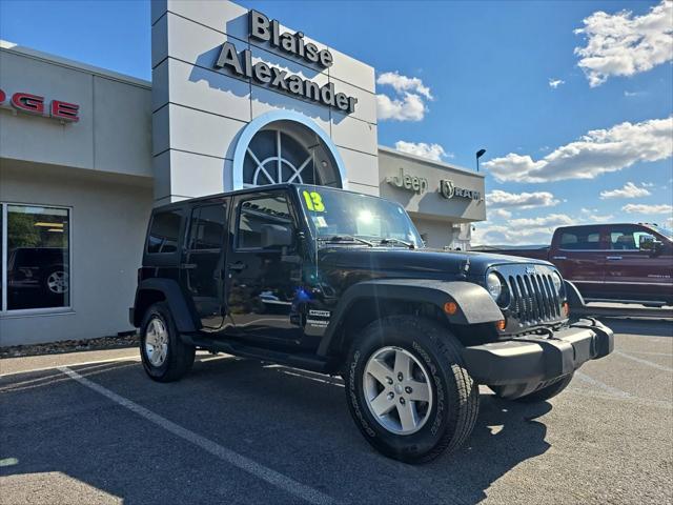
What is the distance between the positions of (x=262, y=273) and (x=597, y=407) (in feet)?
11.2

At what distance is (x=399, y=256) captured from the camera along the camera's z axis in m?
3.62

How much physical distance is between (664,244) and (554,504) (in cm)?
992

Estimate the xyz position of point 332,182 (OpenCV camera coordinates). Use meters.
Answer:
(-0.09, -1.80, 12.14)

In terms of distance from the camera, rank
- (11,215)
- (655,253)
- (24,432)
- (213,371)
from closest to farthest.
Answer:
(24,432)
(213,371)
(11,215)
(655,253)

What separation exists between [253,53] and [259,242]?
24.9 feet

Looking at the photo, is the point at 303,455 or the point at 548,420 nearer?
the point at 303,455

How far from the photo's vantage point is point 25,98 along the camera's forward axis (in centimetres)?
794

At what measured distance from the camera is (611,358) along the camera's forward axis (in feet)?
22.1

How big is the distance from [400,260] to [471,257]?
530mm

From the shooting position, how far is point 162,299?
564 cm

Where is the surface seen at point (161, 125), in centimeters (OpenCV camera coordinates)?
(-341, -247, 917)

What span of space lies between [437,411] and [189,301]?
3.23 m

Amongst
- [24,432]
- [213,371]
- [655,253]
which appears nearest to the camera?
[24,432]

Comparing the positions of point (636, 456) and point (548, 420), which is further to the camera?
point (548, 420)

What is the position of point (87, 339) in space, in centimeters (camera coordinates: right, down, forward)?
(-496, 173, 939)

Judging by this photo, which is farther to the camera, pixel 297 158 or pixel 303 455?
pixel 297 158

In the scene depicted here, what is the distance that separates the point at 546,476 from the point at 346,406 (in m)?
1.91

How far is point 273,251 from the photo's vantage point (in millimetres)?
4207

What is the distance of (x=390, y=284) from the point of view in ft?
11.0

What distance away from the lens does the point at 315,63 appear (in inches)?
464

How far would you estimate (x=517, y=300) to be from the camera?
3469mm

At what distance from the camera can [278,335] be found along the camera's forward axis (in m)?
4.25
